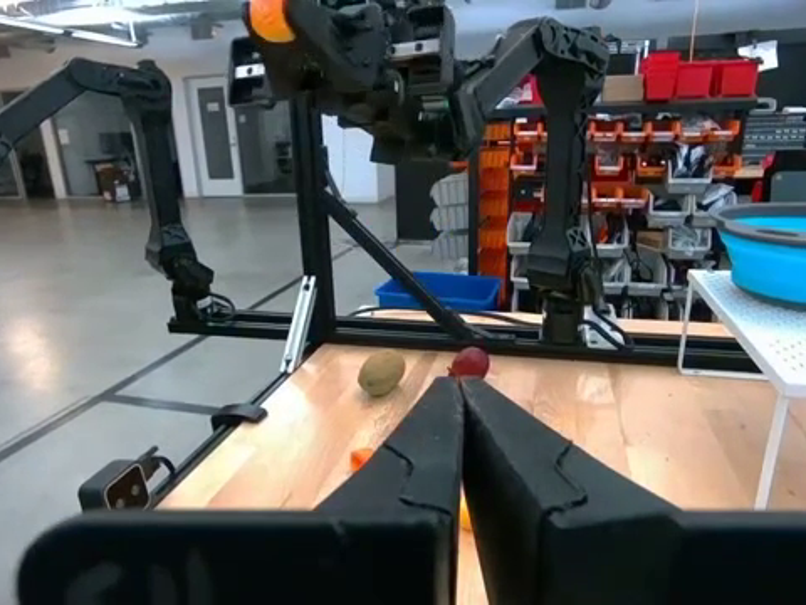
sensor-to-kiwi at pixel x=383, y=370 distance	671 mm
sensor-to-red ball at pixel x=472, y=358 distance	686 mm
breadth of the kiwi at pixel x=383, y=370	50 mm
